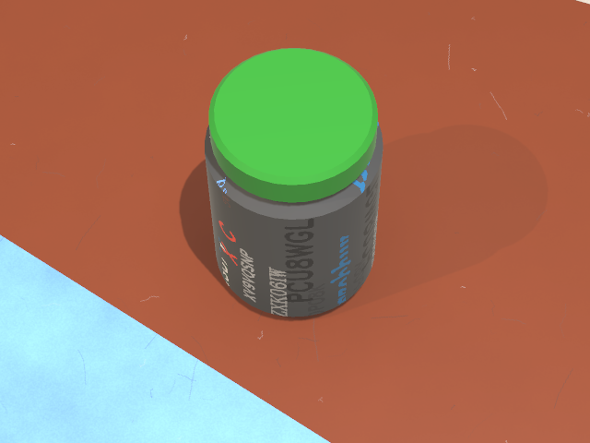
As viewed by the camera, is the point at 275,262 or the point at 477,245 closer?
the point at 275,262

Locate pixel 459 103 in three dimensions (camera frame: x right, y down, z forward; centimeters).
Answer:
(7.2, -5.2, 61.4)

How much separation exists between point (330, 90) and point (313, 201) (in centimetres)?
4.0

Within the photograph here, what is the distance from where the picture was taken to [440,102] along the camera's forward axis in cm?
61.5

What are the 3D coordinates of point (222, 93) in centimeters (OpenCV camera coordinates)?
(-2.6, -4.5, 49.5)

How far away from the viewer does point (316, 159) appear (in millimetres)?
480

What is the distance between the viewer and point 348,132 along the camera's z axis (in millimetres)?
486

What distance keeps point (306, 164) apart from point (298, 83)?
3.5 cm

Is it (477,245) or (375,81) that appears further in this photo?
(375,81)

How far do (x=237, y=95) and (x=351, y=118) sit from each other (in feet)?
0.136

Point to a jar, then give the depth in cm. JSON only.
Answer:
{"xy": [294, 180], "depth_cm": 47.7}

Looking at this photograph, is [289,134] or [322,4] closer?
[289,134]

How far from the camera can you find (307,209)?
1.609ft

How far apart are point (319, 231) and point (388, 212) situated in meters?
0.090

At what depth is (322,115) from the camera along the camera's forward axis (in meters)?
0.490

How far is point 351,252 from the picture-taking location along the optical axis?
1.727 ft

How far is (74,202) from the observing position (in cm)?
58.9

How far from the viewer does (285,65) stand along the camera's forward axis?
50.2 cm
